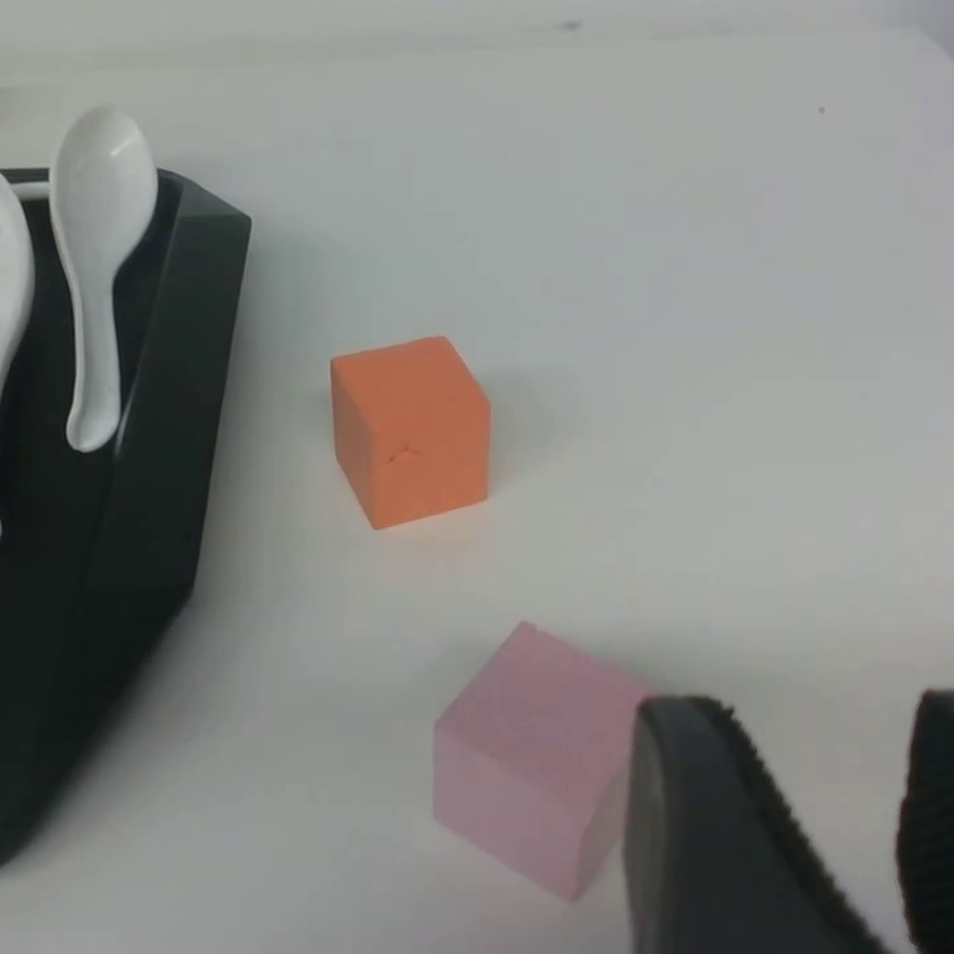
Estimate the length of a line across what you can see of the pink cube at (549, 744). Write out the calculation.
Actual size ≈ 4.8 cm
Endpoints: (484, 850), (602, 660)
Size in the image = sqrt((602 - 484)^2 + (850 - 660)^2) = 224 px
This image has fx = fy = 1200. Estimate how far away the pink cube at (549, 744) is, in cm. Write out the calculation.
Distance = focal length * actual size / size in the image = 1200 * 4.8 / 224 = 25.7 cm
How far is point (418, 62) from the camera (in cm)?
57.6
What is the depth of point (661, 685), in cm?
28.8
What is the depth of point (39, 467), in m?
0.358
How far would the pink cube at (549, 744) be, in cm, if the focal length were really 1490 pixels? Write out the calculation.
Distance = focal length * actual size / size in the image = 1490 * 4.8 / 224 = 31.9 cm
